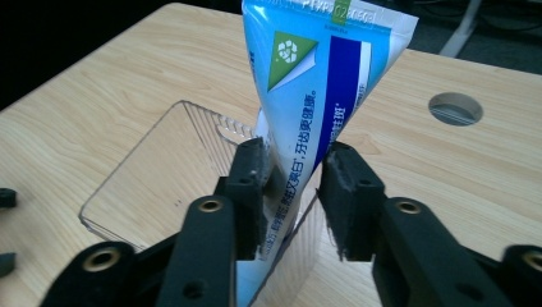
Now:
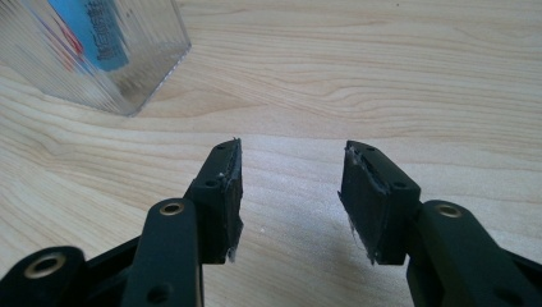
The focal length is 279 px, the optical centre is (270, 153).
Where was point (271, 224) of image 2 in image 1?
out of view
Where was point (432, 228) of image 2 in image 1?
on the gripper
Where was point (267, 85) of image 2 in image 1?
out of view
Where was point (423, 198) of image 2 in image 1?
on the gripper
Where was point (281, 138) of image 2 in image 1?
out of view
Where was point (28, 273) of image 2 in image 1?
on the gripper
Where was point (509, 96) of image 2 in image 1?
out of view
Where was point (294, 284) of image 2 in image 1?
out of view
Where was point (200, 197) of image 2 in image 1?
on the gripper
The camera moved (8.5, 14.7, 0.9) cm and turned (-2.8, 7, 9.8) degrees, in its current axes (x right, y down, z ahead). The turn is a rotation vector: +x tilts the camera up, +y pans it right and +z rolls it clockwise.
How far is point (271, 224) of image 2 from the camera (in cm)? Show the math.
Same point in image 1: out of view, so can't triangulate
Estimated depth ≈ 13.2 cm
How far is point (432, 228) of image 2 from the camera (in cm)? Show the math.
Same point in image 1: it moves with the camera, so can't triangulate
Estimated depth ≈ 6.3 cm
